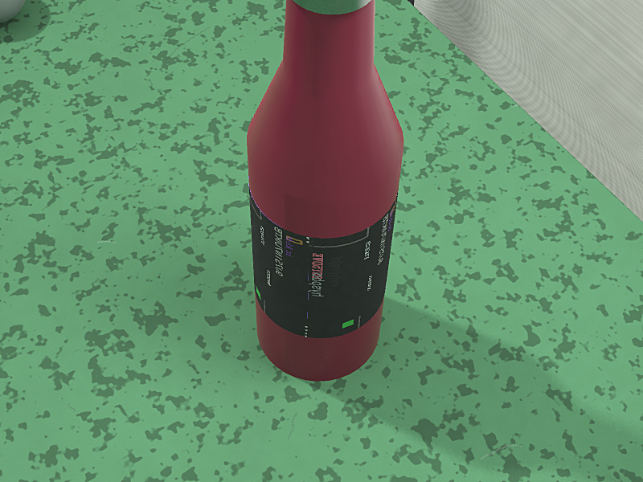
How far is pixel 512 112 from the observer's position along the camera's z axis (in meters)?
0.598

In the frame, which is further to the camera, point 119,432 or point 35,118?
point 35,118

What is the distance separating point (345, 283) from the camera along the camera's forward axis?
429mm

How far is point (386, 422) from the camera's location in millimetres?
483

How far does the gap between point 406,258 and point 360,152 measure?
170mm

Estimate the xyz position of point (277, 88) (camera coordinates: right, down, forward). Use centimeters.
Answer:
(-1.5, -5.4, 37.0)

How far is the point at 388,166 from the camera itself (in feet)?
1.271

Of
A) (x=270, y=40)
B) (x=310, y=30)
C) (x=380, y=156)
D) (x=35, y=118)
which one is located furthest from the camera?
(x=270, y=40)

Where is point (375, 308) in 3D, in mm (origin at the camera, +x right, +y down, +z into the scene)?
(24, 30, 466)

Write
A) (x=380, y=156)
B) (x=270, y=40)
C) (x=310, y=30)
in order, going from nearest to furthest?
(x=310, y=30) < (x=380, y=156) < (x=270, y=40)

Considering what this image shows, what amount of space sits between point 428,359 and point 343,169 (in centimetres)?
15.8

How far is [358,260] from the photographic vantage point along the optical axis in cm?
41.9

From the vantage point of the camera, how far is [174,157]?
573 millimetres

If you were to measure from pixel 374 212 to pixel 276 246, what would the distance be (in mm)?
43

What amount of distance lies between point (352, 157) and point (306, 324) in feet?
0.343

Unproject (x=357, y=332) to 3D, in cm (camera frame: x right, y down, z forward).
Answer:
(1.6, 4.1, 46.8)

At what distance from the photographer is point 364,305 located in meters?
0.452

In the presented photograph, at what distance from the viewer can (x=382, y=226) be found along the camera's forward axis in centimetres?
41.3

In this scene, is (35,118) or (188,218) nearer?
(188,218)

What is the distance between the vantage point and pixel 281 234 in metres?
0.407

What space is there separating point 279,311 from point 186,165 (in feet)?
0.479

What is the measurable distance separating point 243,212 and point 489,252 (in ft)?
0.425

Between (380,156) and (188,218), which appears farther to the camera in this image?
(188,218)
